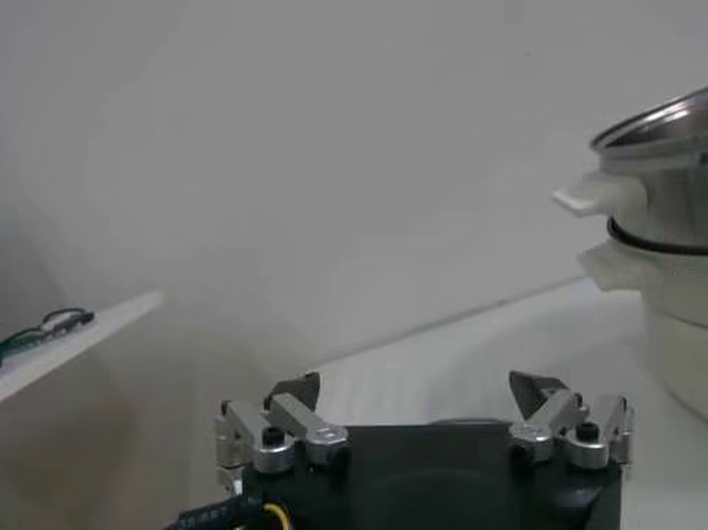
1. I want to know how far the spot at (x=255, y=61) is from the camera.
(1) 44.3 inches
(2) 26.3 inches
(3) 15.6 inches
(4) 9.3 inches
(2)
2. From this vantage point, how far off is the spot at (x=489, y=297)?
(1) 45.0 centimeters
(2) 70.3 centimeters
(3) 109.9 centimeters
(2)
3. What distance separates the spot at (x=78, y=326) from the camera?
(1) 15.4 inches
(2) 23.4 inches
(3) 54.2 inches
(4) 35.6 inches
(2)
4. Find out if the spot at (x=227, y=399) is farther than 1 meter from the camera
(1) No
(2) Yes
(1)
